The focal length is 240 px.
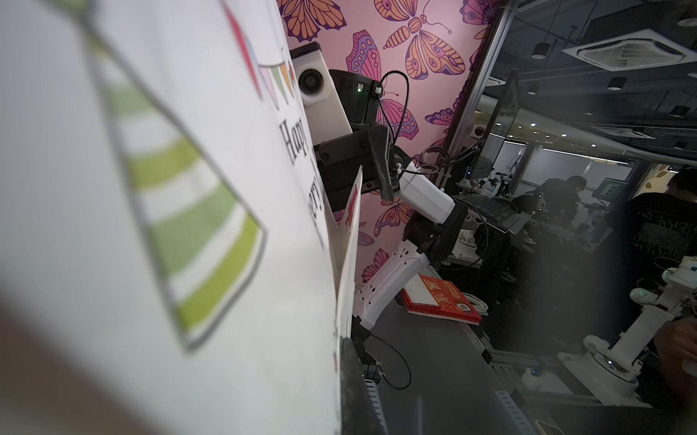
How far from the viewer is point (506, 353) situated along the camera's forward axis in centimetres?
72.5

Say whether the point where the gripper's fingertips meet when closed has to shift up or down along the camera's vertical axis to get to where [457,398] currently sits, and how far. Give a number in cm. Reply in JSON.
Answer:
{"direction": "down", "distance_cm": 36.0}

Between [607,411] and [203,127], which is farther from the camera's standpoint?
[607,411]

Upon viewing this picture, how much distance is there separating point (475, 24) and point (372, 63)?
0.893 feet

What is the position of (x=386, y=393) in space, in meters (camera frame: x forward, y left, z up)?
(0.542, -0.110, -0.374)

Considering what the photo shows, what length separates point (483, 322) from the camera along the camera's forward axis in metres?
0.869

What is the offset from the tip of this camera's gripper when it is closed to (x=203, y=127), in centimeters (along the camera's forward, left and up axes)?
(-5.3, 2.3, 6.4)

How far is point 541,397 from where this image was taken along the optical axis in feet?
2.021

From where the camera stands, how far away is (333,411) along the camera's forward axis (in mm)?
60

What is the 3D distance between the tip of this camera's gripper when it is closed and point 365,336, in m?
0.457

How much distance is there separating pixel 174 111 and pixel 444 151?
0.755m

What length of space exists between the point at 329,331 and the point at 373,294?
1.515ft

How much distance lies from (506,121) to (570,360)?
69.8 centimetres

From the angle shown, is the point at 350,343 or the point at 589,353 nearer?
the point at 350,343

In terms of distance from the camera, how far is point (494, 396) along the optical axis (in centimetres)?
61.1

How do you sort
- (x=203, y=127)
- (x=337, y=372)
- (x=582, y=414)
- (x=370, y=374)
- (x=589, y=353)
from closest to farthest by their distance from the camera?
(x=203, y=127) < (x=337, y=372) < (x=370, y=374) < (x=582, y=414) < (x=589, y=353)

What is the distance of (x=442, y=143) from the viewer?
71.8 centimetres

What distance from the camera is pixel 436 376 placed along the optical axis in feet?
2.018

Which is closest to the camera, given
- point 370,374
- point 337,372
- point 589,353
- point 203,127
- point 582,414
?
point 203,127

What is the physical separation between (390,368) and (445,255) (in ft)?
1.001

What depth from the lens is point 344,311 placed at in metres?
0.100

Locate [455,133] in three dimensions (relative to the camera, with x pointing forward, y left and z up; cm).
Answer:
(68.8, -33.3, 20.9)

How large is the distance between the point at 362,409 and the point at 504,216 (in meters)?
0.805

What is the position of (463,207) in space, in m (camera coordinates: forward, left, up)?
(0.483, -0.249, 0.010)

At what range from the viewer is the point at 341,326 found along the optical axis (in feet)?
0.308

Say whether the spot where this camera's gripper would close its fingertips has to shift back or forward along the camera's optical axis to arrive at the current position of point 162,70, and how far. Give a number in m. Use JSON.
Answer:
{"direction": "back", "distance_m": 0.056}

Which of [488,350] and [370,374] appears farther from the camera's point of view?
[488,350]
